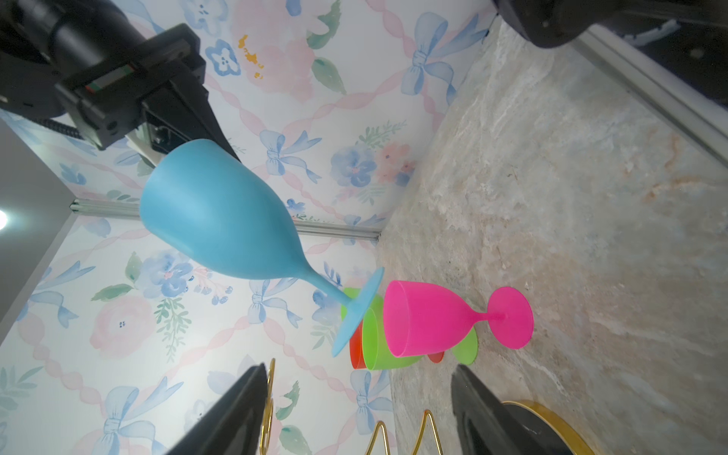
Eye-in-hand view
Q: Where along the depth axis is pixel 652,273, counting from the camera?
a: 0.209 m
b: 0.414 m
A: a: 0.209 m
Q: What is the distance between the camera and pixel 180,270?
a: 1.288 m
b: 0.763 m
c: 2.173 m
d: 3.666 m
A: b: 0.763 m
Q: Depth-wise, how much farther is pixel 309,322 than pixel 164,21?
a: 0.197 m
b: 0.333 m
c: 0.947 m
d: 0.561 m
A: b: 0.333 m
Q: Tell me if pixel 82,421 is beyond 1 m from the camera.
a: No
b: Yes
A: a: No
